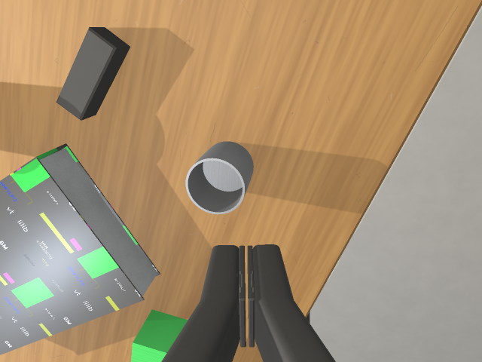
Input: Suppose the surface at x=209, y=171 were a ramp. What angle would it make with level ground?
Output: 0°.
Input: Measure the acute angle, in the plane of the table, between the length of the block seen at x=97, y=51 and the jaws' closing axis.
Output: 53°.
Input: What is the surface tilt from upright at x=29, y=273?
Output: 90°.
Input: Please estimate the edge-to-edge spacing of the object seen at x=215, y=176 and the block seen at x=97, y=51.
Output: 7.4 cm.
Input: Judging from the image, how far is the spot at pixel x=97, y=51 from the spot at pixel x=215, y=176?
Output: 10.0 cm.
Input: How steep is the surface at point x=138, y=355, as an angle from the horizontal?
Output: 0°.
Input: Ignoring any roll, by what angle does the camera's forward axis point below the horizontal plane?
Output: 65°.
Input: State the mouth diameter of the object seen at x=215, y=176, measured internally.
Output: 3.2 cm.
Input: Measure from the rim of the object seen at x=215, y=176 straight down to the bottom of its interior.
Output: 2.9 cm.
